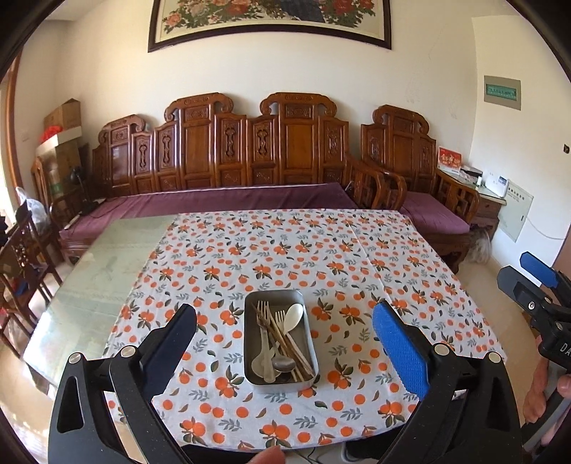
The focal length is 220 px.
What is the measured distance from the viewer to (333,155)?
55.45 inches

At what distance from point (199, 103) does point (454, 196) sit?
1.92 metres

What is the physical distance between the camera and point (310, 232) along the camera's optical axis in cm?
75.4

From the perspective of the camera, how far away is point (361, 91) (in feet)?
4.07

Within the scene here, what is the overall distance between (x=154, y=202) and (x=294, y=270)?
3.785ft

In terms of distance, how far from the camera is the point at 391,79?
1.17 meters

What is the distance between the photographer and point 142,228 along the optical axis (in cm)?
76.1

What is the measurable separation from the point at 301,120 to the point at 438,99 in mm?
1246

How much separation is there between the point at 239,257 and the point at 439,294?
0.60m

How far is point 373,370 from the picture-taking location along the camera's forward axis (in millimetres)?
349

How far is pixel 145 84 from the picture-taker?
1074 mm

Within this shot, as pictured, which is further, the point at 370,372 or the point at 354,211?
the point at 354,211

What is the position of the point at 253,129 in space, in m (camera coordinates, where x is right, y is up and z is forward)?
(-0.215, 0.764, 1.323)

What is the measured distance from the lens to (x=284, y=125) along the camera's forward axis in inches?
51.96

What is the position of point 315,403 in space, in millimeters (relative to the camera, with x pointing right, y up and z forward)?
(53, -277, 303)

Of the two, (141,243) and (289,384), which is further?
(141,243)

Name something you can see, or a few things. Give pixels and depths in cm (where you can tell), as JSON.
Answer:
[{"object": "glass-topped table", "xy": [106, 257]}, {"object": "metal tray", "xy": [280, 342], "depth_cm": 39.3}, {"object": "orange-print cloth", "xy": [285, 250], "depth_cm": 66.8}, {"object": "carved wooden bench", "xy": [271, 150], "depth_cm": 138.0}]

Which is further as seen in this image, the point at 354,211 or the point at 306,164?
the point at 306,164
